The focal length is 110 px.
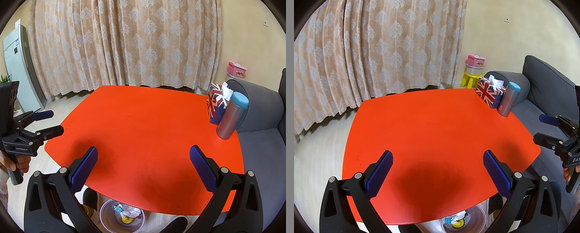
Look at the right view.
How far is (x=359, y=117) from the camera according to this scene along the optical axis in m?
0.371

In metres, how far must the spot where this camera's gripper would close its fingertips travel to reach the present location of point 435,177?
0.154

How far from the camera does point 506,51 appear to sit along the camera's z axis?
1024mm

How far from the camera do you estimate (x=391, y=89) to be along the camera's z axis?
111.9cm

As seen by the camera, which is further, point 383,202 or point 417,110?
point 417,110

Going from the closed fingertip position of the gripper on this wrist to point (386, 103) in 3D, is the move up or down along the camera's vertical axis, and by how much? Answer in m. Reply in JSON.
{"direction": "up", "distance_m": 0.117}

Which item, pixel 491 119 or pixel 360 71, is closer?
pixel 491 119

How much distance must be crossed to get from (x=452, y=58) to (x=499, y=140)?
47.82 inches

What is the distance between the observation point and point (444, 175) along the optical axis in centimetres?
25.0

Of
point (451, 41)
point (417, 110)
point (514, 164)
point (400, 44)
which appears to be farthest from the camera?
point (451, 41)

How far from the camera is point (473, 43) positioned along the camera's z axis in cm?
120.4

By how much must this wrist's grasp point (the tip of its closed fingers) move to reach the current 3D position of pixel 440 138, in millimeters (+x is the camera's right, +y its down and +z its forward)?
(7, 18, 208)

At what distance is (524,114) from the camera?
0.565m

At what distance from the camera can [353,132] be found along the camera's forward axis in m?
0.311

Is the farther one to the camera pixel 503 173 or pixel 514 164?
pixel 514 164

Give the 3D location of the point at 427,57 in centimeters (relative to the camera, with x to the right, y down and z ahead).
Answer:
(-11.5, -71.6, 107.8)

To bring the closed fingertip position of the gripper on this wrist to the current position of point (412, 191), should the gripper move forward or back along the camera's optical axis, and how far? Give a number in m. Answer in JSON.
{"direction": "forward", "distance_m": 0.081}

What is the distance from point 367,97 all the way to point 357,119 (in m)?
0.747

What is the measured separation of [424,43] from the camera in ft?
3.021

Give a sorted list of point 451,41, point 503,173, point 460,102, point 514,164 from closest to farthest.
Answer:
point 503,173, point 514,164, point 460,102, point 451,41

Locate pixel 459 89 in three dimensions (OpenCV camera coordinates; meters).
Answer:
(0.119, -0.185, 0.605)

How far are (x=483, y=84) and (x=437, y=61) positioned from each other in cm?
86.5

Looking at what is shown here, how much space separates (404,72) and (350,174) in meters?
1.108

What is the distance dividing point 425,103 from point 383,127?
204 mm

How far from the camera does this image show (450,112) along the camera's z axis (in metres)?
0.437

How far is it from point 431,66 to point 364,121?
3.533 ft

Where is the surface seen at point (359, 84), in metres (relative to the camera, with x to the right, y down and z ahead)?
(-0.803, -0.370, 0.856)
